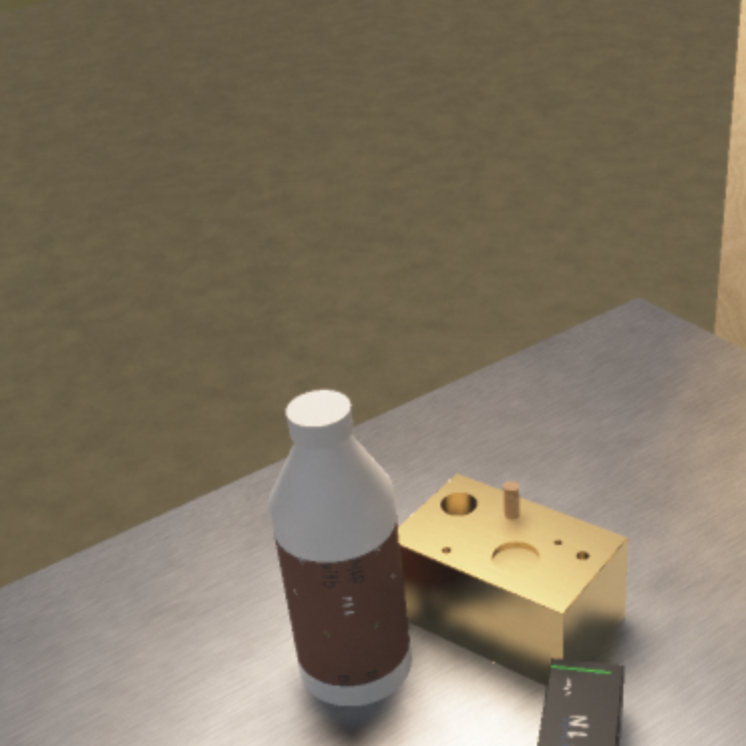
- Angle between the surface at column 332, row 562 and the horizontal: 90°
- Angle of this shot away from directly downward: 58°
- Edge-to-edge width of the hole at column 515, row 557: 25 mm
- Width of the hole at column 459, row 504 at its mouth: 21 mm
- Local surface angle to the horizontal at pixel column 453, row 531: 0°
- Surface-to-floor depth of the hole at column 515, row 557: 5 mm
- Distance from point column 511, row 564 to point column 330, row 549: 112 mm
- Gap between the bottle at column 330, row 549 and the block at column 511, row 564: 10 mm
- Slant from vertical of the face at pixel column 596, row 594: 1°
